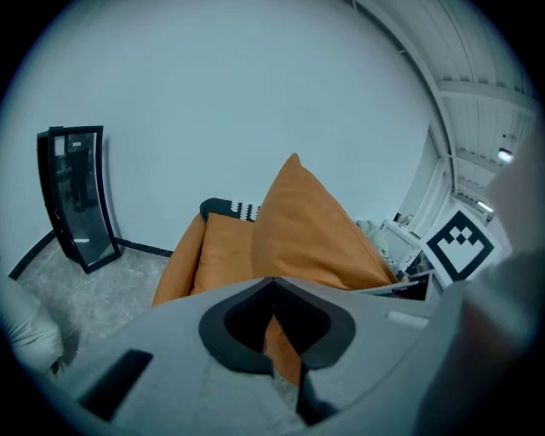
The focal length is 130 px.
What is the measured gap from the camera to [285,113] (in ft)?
2.137

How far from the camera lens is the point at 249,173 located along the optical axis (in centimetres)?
77.9

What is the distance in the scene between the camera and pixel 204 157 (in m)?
0.673

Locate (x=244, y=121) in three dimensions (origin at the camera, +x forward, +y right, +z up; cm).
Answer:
(62.9, -16.4, 54.3)

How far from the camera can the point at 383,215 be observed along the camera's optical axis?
1.327 metres

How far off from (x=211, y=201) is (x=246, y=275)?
1.675ft

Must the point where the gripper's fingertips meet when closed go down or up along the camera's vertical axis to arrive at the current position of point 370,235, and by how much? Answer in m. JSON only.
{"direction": "down", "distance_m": 0.151}

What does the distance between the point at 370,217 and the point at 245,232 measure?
1391mm

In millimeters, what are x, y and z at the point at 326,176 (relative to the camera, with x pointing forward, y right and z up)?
(911, 402, 298)

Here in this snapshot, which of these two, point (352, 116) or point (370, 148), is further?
point (370, 148)

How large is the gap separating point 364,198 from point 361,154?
44.2 cm

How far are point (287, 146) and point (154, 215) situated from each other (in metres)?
1.051

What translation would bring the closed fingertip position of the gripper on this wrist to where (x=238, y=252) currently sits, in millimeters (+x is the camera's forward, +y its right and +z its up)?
(505, -185, -130)

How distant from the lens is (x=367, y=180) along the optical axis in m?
1.019

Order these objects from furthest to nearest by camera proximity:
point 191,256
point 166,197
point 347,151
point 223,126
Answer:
1. point 347,151
2. point 166,197
3. point 223,126
4. point 191,256

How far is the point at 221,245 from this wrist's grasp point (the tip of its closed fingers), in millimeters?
570

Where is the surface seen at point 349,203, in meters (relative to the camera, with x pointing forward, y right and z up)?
(1.088, 0.706, 0.119)

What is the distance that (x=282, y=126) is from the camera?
686mm

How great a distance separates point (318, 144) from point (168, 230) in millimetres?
1264

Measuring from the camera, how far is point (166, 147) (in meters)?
0.580

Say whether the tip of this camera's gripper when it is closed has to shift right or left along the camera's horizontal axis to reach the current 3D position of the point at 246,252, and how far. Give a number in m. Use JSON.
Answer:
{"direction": "left", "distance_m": 0.146}

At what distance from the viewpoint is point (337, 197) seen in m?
1.026

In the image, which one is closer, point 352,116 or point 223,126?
point 223,126

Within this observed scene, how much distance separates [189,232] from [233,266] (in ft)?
1.016

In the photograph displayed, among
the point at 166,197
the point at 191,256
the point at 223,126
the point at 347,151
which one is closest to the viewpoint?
the point at 191,256

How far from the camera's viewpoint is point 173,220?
0.796 meters

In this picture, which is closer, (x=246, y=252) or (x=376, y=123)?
(x=246, y=252)
